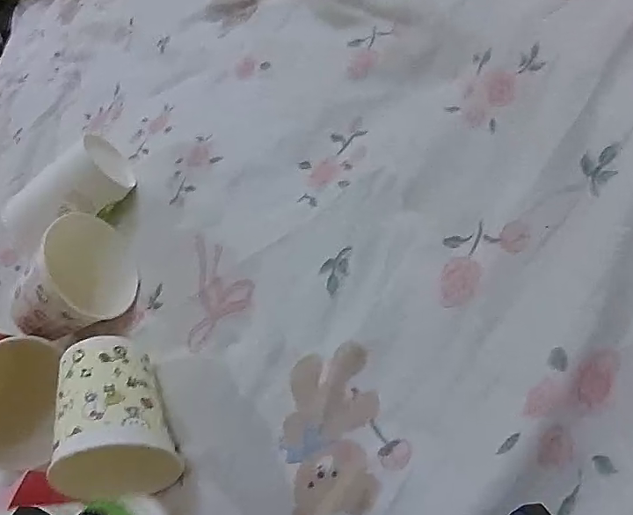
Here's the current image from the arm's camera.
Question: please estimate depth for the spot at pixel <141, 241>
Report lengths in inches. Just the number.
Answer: 13.4

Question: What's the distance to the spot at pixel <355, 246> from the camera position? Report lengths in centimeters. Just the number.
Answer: 24.9

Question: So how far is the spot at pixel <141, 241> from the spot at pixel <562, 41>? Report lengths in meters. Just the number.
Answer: 0.272

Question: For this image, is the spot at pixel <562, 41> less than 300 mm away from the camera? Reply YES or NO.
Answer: YES

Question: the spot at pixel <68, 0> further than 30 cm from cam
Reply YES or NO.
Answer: YES

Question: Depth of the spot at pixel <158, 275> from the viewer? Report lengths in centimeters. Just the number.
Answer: 32.0

